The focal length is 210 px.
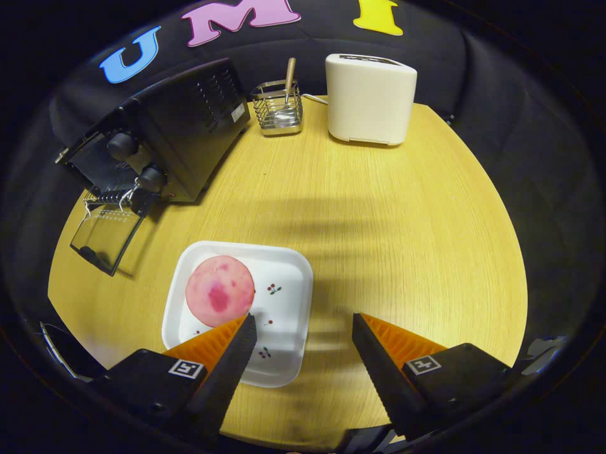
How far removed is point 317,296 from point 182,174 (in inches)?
8.99

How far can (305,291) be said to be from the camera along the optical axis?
0.623 feet

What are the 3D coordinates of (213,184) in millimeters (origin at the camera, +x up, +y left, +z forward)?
(77, 139, 297)

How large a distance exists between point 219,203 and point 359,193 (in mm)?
188

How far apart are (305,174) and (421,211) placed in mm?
164

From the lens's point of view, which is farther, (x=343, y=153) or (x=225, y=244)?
(x=343, y=153)

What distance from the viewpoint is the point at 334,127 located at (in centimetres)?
29.0

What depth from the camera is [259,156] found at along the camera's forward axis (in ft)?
1.047

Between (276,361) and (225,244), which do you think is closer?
(276,361)

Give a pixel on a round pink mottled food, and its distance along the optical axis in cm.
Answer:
[219,291], 20.0 cm

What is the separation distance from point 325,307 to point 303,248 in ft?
0.242

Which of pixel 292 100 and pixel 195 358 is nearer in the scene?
pixel 195 358

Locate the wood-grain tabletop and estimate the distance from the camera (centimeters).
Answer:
(401, 239), 20.9 centimeters

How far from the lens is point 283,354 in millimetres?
158

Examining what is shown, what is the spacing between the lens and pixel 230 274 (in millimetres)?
209

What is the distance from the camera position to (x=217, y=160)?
0.957ft

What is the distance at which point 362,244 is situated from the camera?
0.695 feet

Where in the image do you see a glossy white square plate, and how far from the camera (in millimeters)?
(287,296), 191 millimeters

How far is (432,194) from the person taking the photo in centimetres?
23.7

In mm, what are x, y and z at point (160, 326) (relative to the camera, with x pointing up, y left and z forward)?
(-137, 177, 180)

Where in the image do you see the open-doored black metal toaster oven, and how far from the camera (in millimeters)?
(180, 132), 194 millimeters
